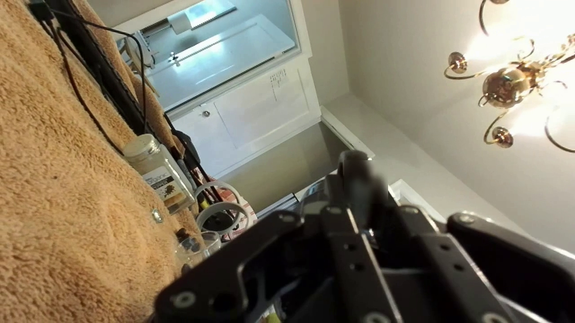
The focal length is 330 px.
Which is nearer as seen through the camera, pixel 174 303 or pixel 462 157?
pixel 174 303

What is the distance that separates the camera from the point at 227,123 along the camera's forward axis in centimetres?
389.7

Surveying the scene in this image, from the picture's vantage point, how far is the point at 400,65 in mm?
3306

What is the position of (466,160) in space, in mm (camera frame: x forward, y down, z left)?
(3075, -27, -1638)

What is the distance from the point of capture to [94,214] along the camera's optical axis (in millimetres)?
238

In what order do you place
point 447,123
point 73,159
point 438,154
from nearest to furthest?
1. point 73,159
2. point 447,123
3. point 438,154

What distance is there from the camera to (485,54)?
120.9cm

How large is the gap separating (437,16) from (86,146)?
2943 mm

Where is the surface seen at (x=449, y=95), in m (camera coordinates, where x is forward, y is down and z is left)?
(2.895, -0.594, -1.396)

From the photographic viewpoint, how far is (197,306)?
0.266ft

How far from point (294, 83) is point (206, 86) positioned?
1.029 metres

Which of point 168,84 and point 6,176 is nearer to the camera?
point 6,176

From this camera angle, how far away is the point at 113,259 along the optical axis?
23.0 cm

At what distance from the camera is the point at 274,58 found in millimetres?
3803

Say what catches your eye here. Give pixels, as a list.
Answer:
- clear jar [165,177]

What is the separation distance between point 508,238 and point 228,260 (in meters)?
0.091

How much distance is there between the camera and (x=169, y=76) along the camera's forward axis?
12.830 ft

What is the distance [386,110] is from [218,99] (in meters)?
1.963
